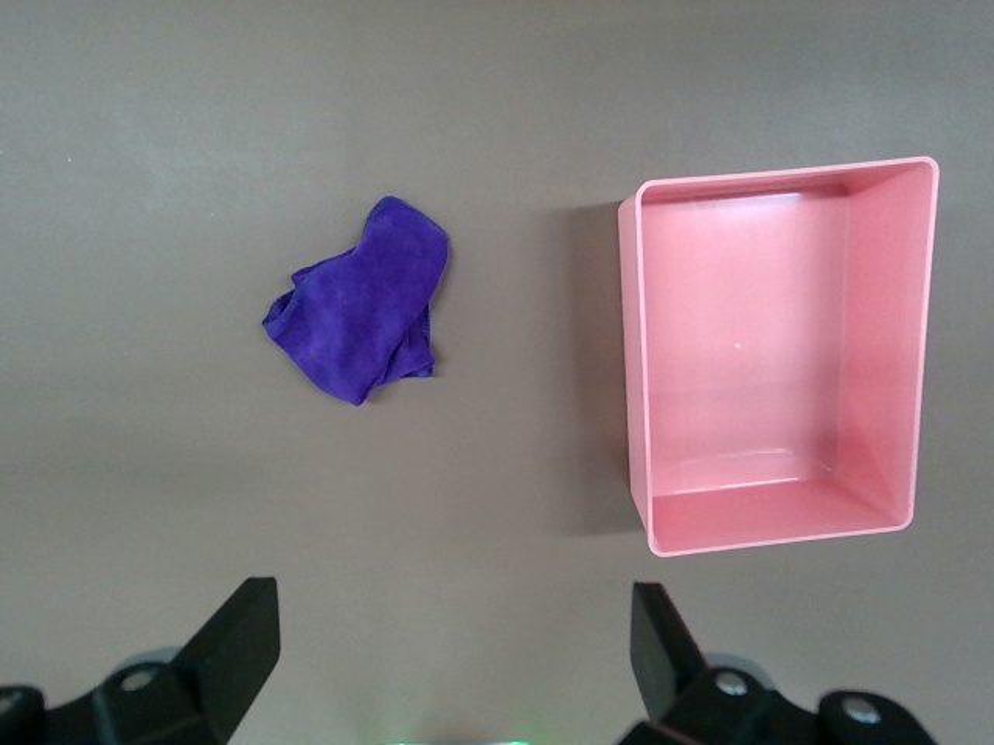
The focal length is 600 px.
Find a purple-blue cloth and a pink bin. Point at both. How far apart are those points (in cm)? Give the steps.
Purple-blue cloth: at (353, 326), depth ≈ 53.9 cm
Pink bin: at (774, 286), depth ≈ 58.0 cm
Offset across the image ≈ 39.9 cm
Depth offset = 58.0 − 53.9 = 4.1 cm
Straight-line distance = √(offset across the image² + depth offset²) = √(39.9² + 4.1²) = 40.1 cm
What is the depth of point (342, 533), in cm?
62.2
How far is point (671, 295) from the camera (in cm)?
57.7
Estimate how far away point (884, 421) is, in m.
0.560
